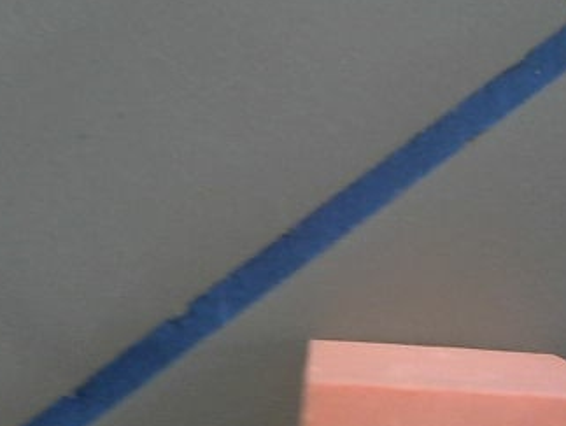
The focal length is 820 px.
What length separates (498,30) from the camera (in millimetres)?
208

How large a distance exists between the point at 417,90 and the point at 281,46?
3.7 cm

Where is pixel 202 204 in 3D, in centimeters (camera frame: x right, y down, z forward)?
(-2.1, -0.2, 21.1)

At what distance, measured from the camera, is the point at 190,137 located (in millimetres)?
211

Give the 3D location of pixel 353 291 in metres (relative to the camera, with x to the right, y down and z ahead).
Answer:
(0.018, 0.020, 0.208)

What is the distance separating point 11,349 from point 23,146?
5.2 centimetres

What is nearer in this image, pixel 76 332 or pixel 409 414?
pixel 409 414

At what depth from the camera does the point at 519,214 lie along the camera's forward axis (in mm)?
206

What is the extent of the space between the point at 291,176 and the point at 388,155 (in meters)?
0.025

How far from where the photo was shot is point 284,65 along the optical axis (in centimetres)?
21.0

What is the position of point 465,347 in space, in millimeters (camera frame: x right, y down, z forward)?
(46, 34, 206)

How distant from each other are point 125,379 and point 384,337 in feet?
0.217

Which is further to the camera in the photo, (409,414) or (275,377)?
(275,377)

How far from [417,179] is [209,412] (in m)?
0.079

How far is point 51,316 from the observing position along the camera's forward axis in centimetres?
21.2

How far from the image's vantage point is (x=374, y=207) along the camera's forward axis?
0.208 metres

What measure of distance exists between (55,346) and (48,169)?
0.147 ft

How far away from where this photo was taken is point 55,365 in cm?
21.2

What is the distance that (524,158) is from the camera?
0.207m

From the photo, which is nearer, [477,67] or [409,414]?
[409,414]

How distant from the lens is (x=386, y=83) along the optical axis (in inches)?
8.22
